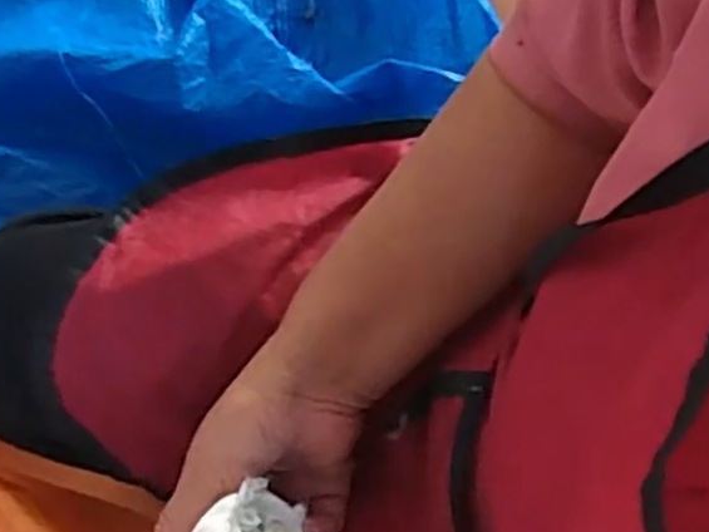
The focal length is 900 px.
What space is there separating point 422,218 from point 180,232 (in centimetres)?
14.1

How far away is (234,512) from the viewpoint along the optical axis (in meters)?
0.400

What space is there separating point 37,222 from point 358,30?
594mm

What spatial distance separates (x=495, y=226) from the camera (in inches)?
16.43

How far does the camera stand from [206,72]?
2.828 feet

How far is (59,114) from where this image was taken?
85.9cm

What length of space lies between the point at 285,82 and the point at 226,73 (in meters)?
0.059

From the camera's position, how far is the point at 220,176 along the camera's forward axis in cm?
50.3

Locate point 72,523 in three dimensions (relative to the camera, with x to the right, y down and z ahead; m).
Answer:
(-0.183, 0.164, 0.585)

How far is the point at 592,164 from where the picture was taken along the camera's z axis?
416 millimetres

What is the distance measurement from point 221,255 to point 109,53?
1.525 ft

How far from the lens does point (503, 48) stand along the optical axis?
42.4 centimetres

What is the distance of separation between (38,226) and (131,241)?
2.48 inches

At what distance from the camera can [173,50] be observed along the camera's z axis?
2.863ft

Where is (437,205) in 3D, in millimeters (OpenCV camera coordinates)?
(38, -29, 418)

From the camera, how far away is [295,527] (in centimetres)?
40.4

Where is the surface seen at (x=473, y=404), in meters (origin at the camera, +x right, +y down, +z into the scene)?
(0.054, 0.062, 0.417)

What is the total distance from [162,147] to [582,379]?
66.2cm
